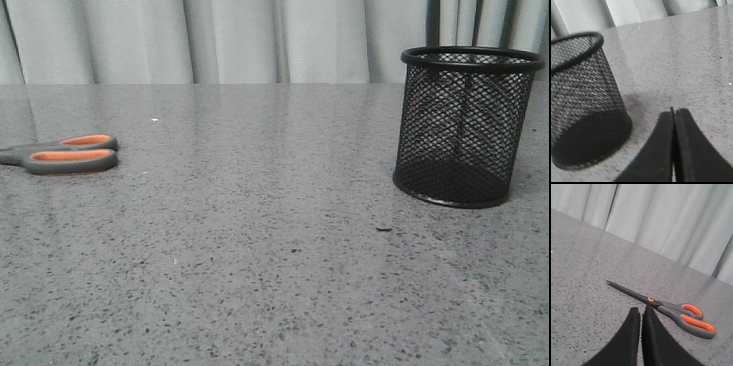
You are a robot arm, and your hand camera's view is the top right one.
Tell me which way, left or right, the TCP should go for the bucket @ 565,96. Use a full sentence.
The side of the gripper that the bucket @ 565,96 is on is the left.
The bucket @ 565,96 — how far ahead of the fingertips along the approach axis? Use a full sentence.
The forward offset of the bucket @ 565,96 from the gripper's fingertips along the gripper's pointing direction is 9.7 cm.
